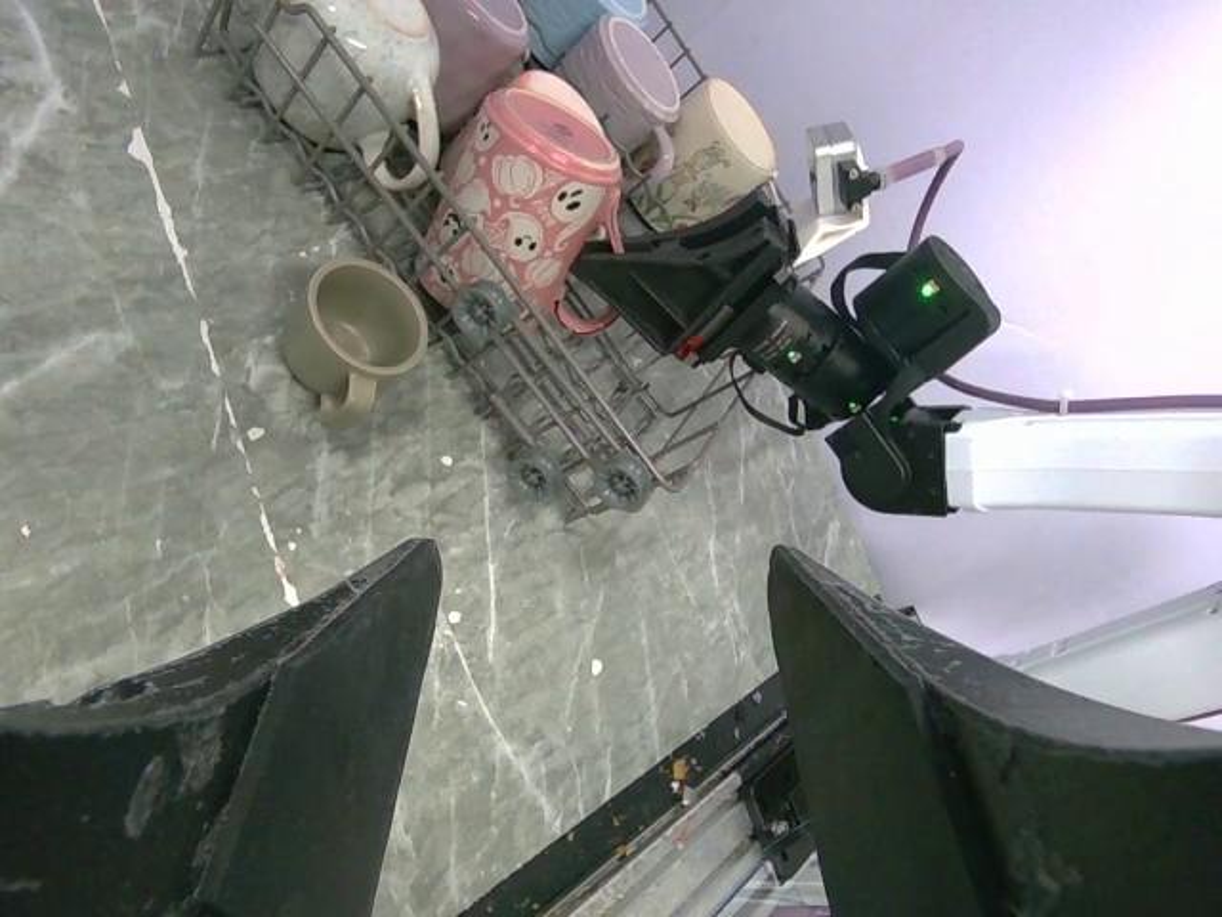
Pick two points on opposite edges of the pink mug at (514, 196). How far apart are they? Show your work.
True size: about 10.3 cm
Opposite edges: (454, 172), (622, 240)
Size in pixels = sqrt((622 - 454)^2 + (240 - 172)^2) = 181 px
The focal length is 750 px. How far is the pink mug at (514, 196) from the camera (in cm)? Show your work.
Depth = focal length * true size / size in pixels = 750 * 10.3 / 181 = 42.7 cm
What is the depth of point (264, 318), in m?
0.399
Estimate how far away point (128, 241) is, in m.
0.362
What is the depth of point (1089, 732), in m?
0.067
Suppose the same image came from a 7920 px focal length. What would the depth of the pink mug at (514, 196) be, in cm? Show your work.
Depth = focal length * true size / size in pixels = 7920 * 10.3 / 181 = 450.7 cm
